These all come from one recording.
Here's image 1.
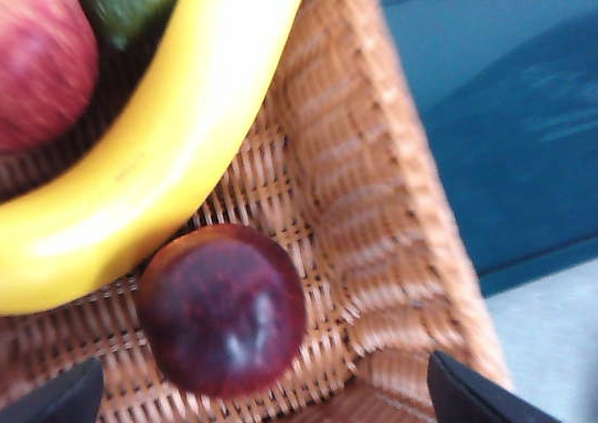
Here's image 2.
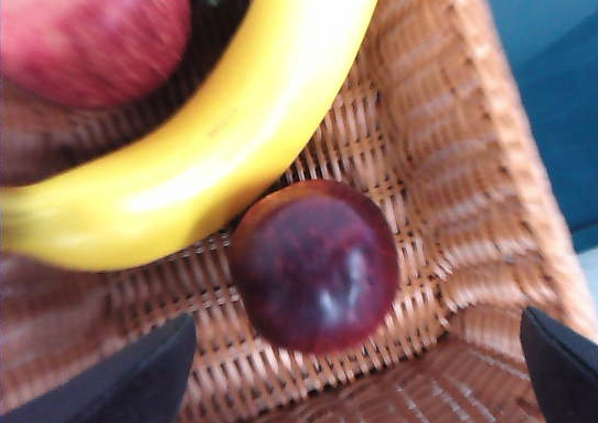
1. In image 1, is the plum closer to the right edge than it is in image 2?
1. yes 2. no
2.
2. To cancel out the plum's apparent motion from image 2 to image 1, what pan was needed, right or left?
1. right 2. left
2.
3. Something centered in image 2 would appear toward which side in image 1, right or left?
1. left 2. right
1.
